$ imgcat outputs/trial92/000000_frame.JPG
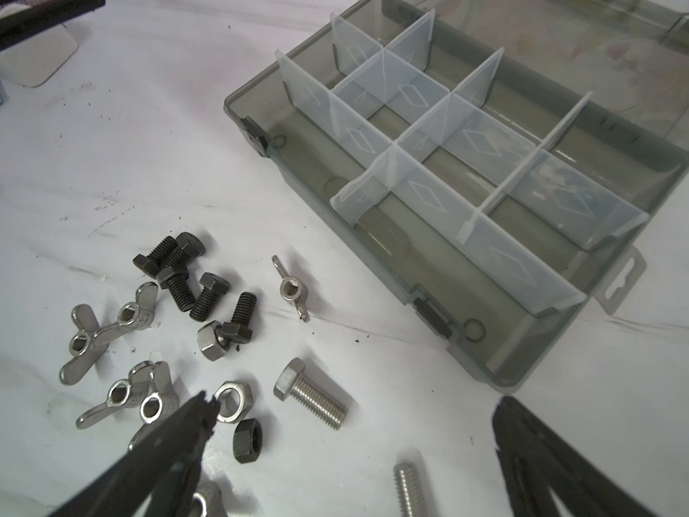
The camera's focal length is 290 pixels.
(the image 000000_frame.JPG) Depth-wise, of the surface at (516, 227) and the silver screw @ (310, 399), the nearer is the silver screw @ (310, 399).
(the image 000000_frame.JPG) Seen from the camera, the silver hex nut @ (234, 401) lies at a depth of 217 mm.
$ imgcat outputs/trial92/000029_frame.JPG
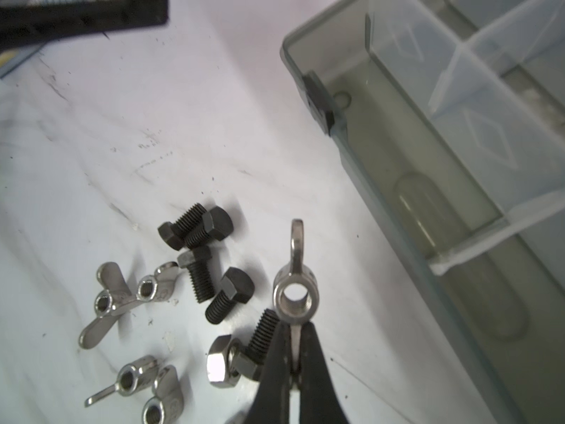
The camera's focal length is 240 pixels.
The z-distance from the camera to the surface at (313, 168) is 175 mm.
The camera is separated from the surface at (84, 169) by 253 mm.
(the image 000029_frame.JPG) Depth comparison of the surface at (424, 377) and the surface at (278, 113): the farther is the surface at (278, 113).
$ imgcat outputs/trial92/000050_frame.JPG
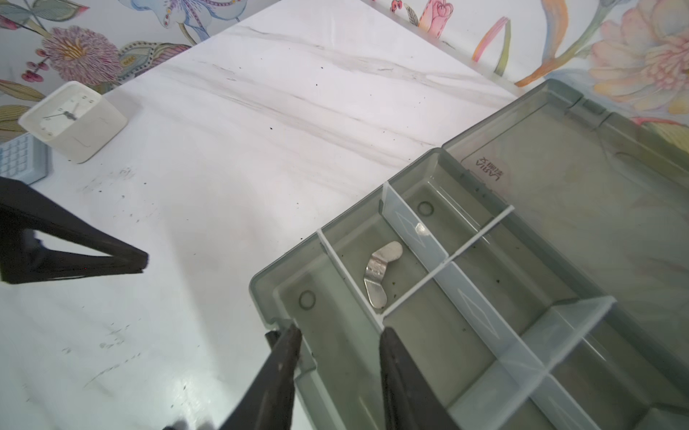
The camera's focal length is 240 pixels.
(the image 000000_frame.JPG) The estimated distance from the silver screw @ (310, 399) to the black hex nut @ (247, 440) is 44 mm.
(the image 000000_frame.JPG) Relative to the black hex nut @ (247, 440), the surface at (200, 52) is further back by 172 mm.
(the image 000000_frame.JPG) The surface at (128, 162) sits 313 mm from the camera.
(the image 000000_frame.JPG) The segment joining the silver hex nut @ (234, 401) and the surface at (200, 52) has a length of 385 mm.
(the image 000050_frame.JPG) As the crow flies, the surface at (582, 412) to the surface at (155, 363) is 301 mm.
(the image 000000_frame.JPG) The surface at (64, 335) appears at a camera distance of 255 mm.
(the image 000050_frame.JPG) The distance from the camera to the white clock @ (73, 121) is 298 mm.
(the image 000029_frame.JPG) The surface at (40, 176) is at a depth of 273 mm.
